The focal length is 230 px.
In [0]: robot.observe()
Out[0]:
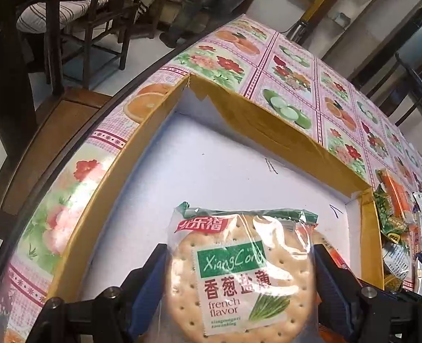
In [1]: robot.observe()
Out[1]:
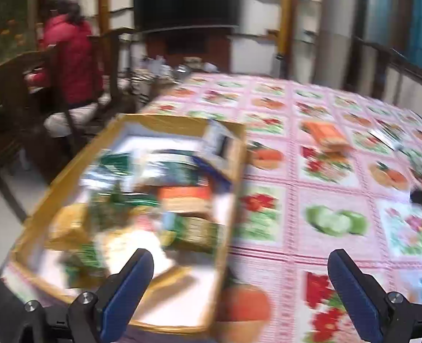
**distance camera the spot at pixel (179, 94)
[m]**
Looks like 0.579 m.

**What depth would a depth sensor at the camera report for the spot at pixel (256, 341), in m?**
The spot at pixel (256, 341) sits about 0.143 m away.

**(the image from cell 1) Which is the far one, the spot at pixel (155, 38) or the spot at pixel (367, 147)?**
The spot at pixel (155, 38), it's more distant.

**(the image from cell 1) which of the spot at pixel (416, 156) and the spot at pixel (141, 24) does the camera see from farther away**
Probably the spot at pixel (141, 24).

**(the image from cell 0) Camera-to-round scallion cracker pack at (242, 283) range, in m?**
About 0.089 m.

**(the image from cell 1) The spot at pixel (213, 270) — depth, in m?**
It's 0.200 m away.

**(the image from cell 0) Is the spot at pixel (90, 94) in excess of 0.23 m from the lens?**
Yes.

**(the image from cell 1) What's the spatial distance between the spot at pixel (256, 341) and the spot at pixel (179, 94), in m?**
Approximately 0.569 m.

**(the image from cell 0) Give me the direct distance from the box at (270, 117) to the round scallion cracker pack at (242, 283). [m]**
approx 0.145 m

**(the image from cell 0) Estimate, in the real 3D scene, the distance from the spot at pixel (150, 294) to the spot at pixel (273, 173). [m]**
approx 0.159 m

